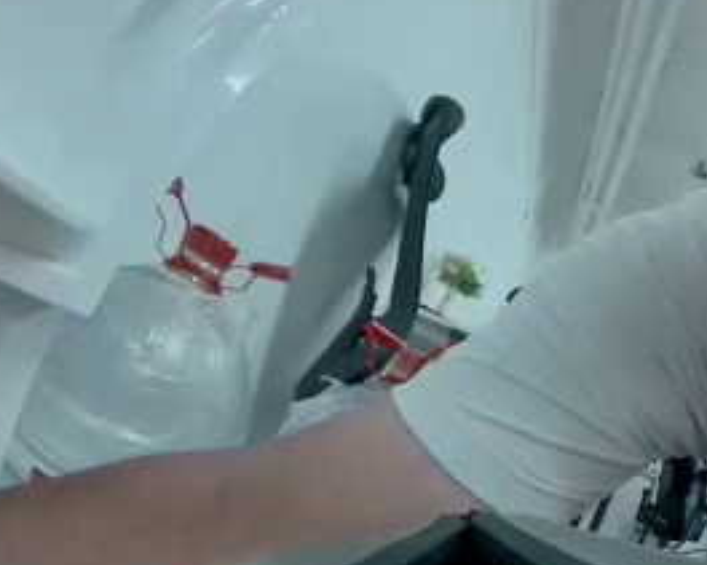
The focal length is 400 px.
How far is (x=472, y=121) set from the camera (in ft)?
4.948

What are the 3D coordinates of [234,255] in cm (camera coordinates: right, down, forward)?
(-14.2, -3.2, 49.4)

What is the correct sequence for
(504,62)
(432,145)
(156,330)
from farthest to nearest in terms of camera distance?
1. (504,62)
2. (432,145)
3. (156,330)

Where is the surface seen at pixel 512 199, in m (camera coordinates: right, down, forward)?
(1.047, -0.577, 2.546)

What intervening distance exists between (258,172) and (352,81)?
313 millimetres

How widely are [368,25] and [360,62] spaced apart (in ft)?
0.281

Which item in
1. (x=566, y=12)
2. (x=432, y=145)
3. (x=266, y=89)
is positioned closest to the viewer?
(x=266, y=89)

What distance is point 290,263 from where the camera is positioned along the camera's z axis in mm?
922

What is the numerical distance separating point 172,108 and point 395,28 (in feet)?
2.676

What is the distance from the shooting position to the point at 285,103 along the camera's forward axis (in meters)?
0.739

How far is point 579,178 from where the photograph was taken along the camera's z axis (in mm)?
3330

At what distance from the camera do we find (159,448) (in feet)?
1.196

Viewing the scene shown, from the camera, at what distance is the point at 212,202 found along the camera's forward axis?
2.273 feet

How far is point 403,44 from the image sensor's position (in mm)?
959

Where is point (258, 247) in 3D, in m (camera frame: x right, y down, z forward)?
(-0.188, -0.068, 0.819)

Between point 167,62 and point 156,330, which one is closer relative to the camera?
point 167,62

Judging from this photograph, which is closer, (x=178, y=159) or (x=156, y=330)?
(x=178, y=159)

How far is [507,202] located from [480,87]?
1147 mm

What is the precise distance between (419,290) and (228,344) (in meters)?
0.417

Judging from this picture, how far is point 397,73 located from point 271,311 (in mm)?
670

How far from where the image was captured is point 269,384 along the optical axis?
98.9 cm

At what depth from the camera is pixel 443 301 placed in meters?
1.609

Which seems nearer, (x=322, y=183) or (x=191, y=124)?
(x=191, y=124)
